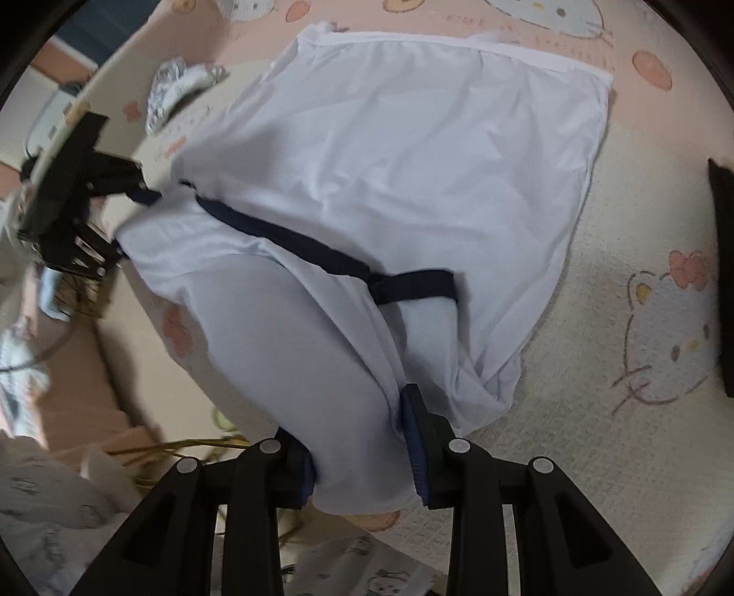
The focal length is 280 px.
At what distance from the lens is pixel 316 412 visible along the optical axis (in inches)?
3.46

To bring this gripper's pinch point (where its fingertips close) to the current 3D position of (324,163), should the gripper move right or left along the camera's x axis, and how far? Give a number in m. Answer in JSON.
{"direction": "left", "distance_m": 0.029}

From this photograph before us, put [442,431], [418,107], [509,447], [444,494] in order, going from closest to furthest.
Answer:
[444,494] < [442,431] < [509,447] < [418,107]

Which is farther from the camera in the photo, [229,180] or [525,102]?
[229,180]

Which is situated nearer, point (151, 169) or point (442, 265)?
point (442, 265)

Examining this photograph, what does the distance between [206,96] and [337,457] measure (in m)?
0.520

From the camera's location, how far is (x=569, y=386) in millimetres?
109

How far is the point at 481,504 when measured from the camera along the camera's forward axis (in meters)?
0.050

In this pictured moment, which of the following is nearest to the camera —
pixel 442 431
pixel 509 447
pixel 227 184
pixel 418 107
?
pixel 442 431

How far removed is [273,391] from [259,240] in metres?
0.092

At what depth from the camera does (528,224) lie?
0.407ft

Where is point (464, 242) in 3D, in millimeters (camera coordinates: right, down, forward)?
(51, -36, 134)

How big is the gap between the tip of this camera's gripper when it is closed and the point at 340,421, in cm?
3.9

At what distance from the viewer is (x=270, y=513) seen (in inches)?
2.01

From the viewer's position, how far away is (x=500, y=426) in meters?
0.118

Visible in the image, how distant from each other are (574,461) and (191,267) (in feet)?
0.830

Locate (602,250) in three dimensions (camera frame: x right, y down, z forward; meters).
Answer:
(0.133, -0.035, 0.112)

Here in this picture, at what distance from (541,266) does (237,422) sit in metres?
0.205

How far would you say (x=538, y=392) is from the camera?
115 mm

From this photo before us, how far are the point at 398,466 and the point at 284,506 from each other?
58mm

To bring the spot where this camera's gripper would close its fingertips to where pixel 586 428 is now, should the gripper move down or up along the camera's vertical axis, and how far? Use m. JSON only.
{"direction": "down", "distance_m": 0.022}

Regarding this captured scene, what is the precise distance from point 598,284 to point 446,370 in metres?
0.098

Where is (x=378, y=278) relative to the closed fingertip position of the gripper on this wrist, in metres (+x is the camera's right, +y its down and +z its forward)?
(0.006, -0.055, 0.015)

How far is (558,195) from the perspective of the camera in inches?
4.81

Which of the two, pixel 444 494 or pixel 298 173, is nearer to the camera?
pixel 444 494

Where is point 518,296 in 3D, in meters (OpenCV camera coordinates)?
(0.075, -0.008, 0.122)

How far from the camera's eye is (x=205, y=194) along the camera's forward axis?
0.195 meters
